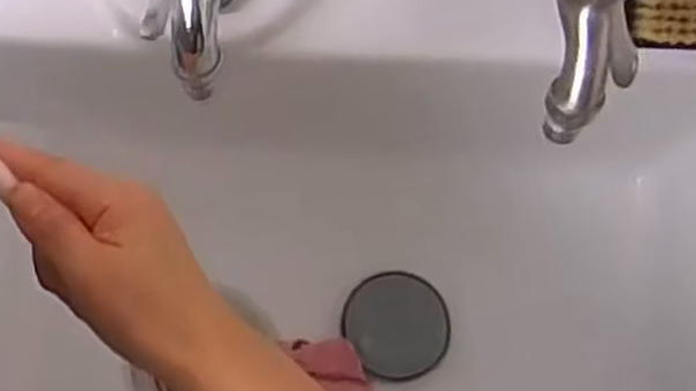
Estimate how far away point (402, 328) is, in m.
0.663
